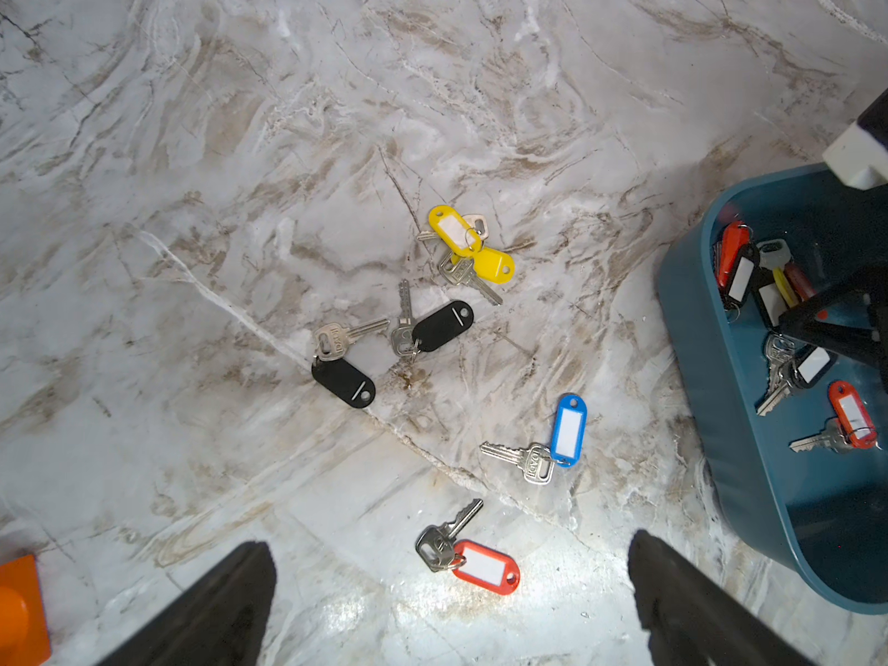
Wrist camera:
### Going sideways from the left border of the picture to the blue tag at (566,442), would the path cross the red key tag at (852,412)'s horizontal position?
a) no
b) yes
a)

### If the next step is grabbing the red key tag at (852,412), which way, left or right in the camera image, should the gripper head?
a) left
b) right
b)

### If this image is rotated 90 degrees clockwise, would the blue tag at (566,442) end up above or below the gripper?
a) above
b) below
b)

